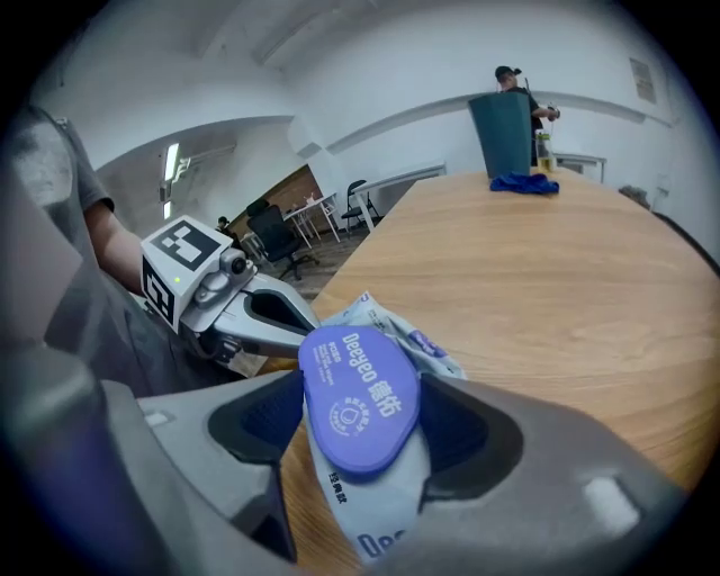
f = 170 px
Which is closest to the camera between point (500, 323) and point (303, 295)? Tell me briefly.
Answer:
Comparing point (500, 323) with point (303, 295), the nearer to the camera is point (500, 323).
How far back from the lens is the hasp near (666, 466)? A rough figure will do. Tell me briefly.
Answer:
No hasp in view, so I can't say.
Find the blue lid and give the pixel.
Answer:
(358, 396)
